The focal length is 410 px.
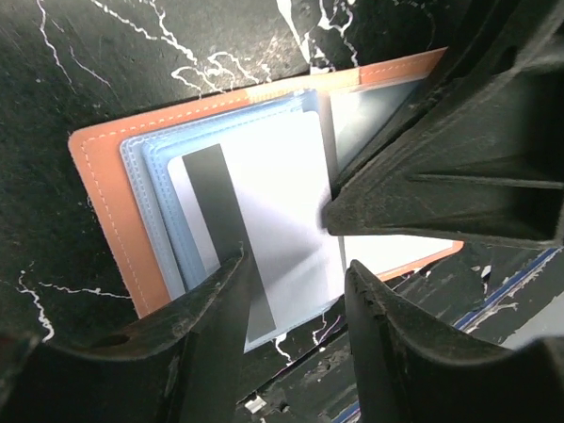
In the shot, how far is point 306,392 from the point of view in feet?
0.744

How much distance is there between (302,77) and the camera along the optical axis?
14.6 cm

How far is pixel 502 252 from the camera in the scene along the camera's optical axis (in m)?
0.257

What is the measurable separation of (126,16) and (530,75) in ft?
0.392

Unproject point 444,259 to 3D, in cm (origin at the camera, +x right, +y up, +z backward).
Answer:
(9.5, -2.8, -23.3)

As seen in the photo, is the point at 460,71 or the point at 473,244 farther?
the point at 473,244

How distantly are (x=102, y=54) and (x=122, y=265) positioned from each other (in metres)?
0.069

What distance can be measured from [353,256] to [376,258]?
0.046 feet

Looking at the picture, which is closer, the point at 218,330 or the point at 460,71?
the point at 218,330

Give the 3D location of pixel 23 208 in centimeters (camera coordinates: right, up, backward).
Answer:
(-8.0, 0.1, -12.8)

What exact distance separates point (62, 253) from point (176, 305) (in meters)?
0.065

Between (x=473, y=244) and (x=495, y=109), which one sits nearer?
(x=495, y=109)

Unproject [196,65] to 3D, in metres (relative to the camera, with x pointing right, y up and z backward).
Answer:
(-0.028, 0.047, -0.133)

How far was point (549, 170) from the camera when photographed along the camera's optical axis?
0.128 metres

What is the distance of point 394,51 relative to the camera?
162 millimetres

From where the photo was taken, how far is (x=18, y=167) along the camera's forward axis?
0.405 ft

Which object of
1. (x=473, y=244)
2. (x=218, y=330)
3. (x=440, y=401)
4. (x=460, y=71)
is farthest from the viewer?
(x=473, y=244)

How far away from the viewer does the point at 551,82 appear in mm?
119

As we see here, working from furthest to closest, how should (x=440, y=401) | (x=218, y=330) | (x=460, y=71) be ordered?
(x=460, y=71), (x=218, y=330), (x=440, y=401)

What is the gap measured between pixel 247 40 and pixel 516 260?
234mm

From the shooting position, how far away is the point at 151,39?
125mm

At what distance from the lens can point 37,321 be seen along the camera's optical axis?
0.473 ft

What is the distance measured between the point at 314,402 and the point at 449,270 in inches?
4.39
